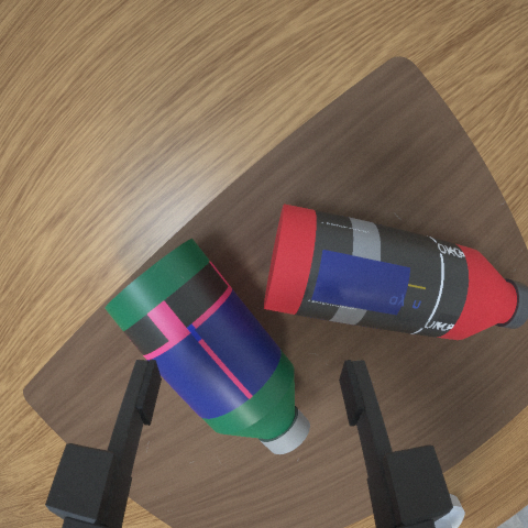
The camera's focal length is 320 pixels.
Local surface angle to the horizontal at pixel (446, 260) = 43 degrees
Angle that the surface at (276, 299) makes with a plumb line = 54 degrees
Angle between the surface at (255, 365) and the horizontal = 47 degrees
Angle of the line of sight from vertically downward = 11 degrees
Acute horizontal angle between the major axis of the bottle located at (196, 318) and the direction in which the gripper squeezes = 52 degrees
